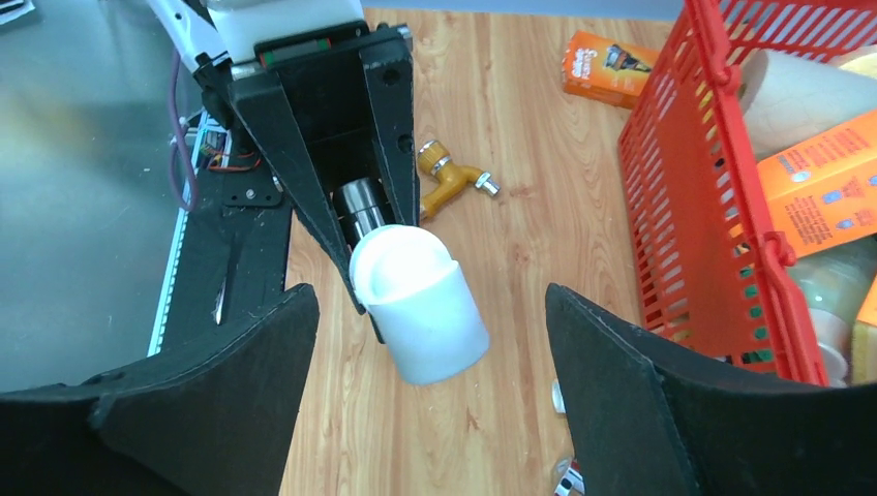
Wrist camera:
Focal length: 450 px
Can you tell whether the fitting is broader than 2 centimetres? Yes or no?
=> Yes.
The fitting — how long is it?
=> 6 centimetres.
For my depth test, please say which of the fitting and the brass tap is the farther object.
=> The brass tap.
